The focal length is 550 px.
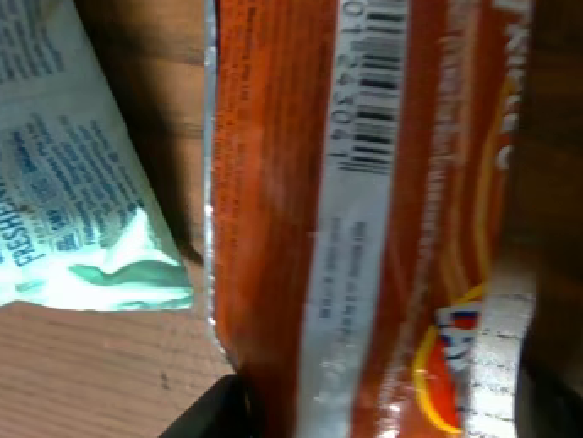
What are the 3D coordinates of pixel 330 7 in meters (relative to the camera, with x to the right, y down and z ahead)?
(0.005, -0.026, 0.068)

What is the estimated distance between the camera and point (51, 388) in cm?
14.8

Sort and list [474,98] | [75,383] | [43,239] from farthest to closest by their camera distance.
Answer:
[75,383], [43,239], [474,98]

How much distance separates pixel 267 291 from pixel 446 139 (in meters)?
0.033

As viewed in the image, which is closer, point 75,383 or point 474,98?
point 474,98

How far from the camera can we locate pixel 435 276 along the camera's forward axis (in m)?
0.073

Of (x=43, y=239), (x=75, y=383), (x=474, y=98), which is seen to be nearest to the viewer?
(x=474, y=98)

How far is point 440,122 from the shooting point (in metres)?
0.068

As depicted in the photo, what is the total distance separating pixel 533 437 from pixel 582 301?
0.89 inches

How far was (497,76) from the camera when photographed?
0.220 feet

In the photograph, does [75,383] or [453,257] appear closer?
[453,257]

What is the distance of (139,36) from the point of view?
0.335 feet

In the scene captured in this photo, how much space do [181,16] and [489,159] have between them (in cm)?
5.9

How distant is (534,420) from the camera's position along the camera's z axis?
78 mm

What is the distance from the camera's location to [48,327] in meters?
0.140

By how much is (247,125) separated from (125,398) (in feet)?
0.293

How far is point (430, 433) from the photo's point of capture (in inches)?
3.14

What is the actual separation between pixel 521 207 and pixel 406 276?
2.5 cm

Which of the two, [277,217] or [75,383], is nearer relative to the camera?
[277,217]

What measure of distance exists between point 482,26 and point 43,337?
0.125m

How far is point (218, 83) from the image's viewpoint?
0.078m

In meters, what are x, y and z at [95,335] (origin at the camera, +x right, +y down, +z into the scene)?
(-0.044, 0.027, 0.134)

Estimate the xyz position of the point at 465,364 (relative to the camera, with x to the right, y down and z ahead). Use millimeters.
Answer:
(25, 21, 77)
